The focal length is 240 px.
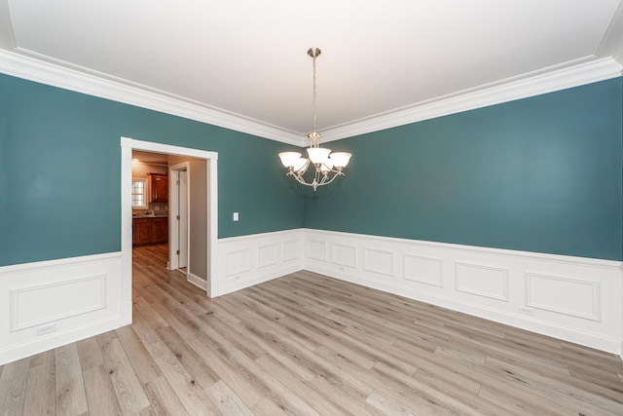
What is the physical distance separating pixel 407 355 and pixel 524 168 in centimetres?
254

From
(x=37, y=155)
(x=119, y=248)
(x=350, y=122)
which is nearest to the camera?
(x=37, y=155)

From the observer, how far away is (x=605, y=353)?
7.91 ft

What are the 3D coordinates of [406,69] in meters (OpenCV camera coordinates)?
(1.01, -1.48, 2.59)

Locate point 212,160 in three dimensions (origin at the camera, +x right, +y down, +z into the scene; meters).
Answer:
(-1.54, -0.74, 3.77)

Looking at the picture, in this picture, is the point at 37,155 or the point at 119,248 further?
the point at 119,248

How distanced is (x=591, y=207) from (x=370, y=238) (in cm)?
260

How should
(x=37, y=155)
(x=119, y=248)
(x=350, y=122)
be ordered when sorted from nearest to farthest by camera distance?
(x=37, y=155) → (x=119, y=248) → (x=350, y=122)

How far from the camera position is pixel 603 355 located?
2379 mm

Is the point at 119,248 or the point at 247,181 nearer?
the point at 119,248

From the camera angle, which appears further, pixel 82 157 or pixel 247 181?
pixel 247 181

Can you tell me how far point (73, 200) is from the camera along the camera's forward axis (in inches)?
103

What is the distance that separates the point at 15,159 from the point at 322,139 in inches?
162

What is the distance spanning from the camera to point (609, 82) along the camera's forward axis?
2459mm

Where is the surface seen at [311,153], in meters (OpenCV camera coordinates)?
(0.00, -0.48, 2.12)

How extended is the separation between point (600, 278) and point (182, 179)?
643 cm

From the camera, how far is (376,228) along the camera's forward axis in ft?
13.7

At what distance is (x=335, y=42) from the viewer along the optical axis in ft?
7.00

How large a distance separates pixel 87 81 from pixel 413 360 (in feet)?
14.6

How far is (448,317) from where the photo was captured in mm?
3145

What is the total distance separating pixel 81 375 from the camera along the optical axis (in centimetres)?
210

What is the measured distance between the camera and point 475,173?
3.21 m

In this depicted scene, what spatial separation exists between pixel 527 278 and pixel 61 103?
5.51 metres
